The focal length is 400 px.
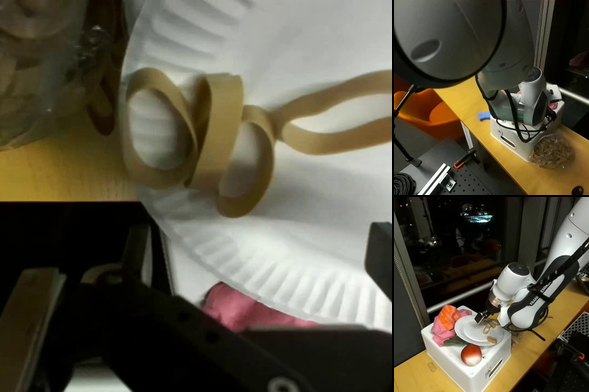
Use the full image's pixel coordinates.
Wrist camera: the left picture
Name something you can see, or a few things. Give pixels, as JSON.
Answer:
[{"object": "rubber bands", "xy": [222, 130]}]

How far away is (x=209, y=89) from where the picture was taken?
148 millimetres

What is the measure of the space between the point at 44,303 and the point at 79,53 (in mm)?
123

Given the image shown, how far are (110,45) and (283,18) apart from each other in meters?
0.096

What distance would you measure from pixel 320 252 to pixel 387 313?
55mm

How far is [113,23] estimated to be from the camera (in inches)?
7.40

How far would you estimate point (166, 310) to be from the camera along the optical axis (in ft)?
0.307

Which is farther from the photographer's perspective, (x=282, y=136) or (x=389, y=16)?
(x=282, y=136)

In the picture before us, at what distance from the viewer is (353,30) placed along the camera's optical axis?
13.4 centimetres

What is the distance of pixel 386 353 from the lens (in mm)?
89

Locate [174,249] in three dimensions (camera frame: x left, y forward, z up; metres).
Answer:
(0.013, 0.242, -0.033)

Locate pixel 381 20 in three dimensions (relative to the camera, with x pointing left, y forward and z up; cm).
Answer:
(-6.0, 13.1, 5.7)

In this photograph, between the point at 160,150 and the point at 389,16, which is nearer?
the point at 389,16

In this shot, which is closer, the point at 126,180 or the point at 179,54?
the point at 179,54

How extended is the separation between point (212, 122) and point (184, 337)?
84 millimetres

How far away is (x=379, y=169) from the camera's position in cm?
17.3

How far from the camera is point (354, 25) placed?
13.3cm

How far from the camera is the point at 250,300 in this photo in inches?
10.42
